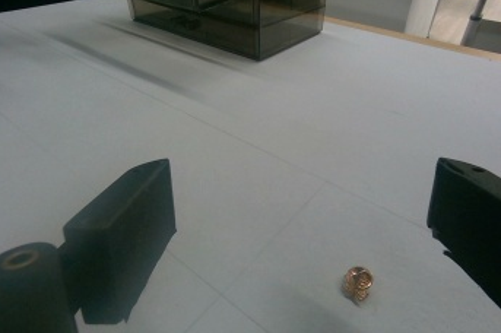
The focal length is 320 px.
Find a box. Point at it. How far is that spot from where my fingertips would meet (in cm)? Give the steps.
Where the fingertips would meet: pixel (297, 175), depth ≈ 11.2 cm
Box: pixel (241, 10), depth ≈ 31.7 cm
Ahead = object depth − fingertip depth = 31.7 − 11.2 = 20.5 cm
Right of the fingertips ≈ -4.0 cm
Down from the fingertips ≈ -15.3 cm
Distance = √(ahead² + right² + down²) = √(20.5² + (-4.0)² + (-15.3)²) = 25.9 cm
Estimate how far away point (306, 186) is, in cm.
19.5
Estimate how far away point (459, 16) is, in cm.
279.0
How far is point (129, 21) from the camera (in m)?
0.440
